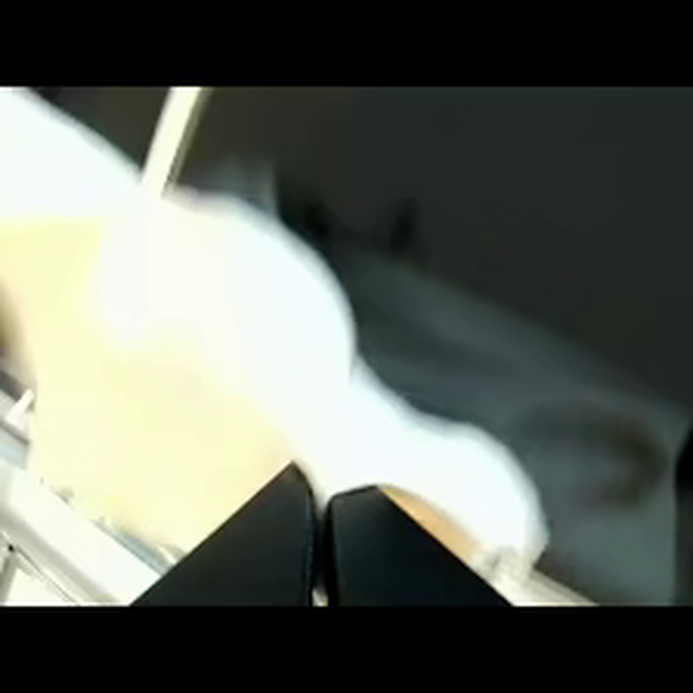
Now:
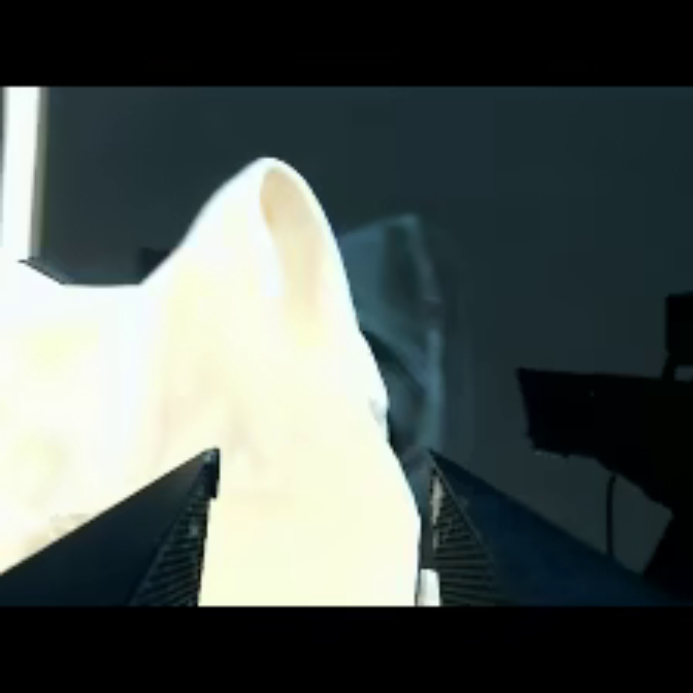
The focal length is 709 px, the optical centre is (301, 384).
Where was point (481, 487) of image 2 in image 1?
on the gripper
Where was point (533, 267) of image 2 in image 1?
out of view
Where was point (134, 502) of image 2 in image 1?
on the gripper
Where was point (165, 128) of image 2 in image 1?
out of view
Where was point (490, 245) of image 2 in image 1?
out of view
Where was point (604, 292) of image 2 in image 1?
out of view
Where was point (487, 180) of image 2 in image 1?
out of view
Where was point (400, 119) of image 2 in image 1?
out of view
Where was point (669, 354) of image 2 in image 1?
out of view
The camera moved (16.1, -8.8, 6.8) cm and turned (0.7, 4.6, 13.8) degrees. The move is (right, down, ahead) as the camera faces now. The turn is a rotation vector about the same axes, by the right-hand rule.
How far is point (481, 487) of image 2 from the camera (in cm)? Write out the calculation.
Same point in image 1: it moves with the camera, so can't triangulate
Depth ≈ 14.3 cm
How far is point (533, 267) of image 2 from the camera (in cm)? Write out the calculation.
Same point in image 1: out of view, so can't triangulate
Depth ≈ 28.9 cm
